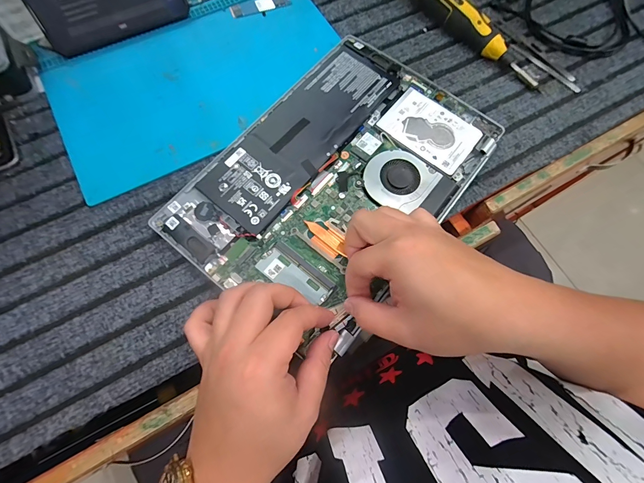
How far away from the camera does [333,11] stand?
16.57 inches

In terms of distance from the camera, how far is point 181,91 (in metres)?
0.368

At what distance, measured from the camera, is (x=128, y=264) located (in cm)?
30.6

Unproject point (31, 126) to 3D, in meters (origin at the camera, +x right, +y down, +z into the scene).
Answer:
(-0.322, -0.127, 0.349)

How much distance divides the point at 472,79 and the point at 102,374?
0.511m

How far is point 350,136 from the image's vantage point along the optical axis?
343mm

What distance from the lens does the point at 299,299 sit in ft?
0.861

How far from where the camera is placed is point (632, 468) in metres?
0.193

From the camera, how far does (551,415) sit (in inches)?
9.48

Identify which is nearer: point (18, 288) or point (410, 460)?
point (410, 460)

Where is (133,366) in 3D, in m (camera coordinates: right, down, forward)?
(-0.167, 0.111, 0.279)

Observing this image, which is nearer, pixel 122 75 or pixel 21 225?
pixel 21 225

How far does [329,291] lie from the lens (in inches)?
11.50

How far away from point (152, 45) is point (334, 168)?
28.5 centimetres

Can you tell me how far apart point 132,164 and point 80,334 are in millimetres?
175

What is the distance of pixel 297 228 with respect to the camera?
310 mm

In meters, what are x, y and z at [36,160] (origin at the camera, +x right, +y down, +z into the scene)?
(-0.305, -0.087, 0.337)

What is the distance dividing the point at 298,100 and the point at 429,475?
375mm

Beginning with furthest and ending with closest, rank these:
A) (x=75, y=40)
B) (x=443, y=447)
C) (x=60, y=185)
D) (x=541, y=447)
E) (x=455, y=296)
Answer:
(x=75, y=40) > (x=60, y=185) > (x=443, y=447) > (x=541, y=447) > (x=455, y=296)

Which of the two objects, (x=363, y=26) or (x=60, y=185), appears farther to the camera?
(x=363, y=26)

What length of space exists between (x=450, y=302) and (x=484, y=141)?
230mm

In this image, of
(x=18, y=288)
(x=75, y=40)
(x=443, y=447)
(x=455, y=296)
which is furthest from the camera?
(x=75, y=40)

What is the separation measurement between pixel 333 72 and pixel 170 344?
13.25 inches
